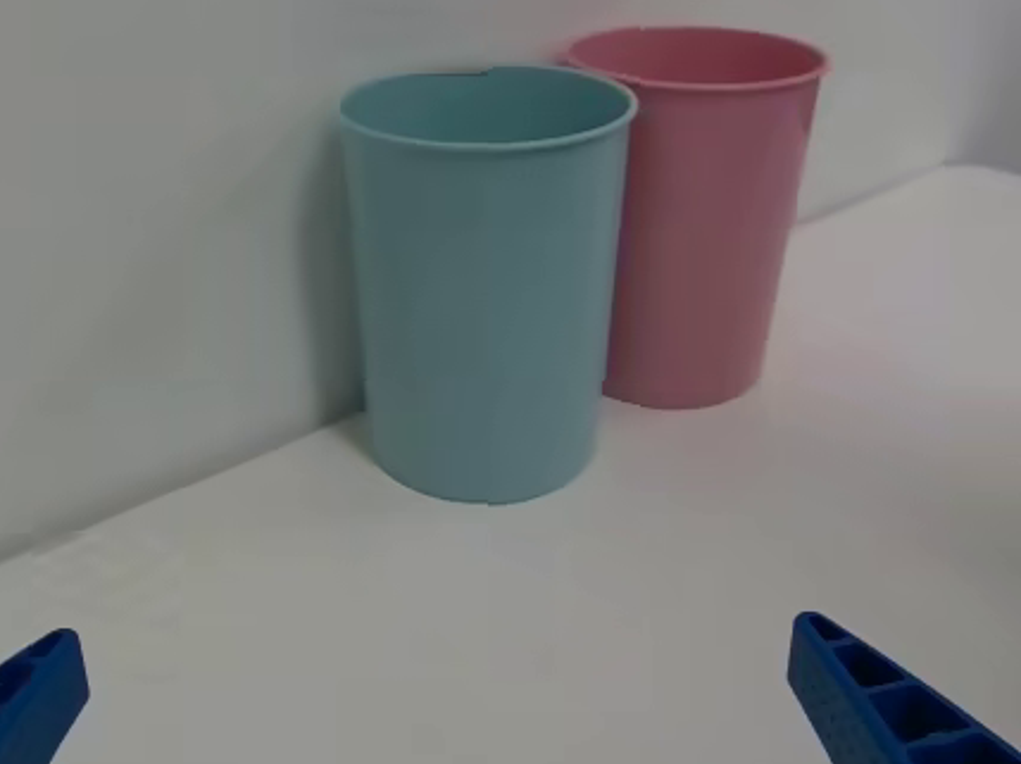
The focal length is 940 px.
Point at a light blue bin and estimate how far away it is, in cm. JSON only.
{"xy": [484, 284], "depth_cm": 48.8}
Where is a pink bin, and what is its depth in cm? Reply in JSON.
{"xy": [708, 213], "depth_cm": 56.8}
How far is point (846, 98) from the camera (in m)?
0.85
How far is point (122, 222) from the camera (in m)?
0.50
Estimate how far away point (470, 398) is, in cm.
52.7
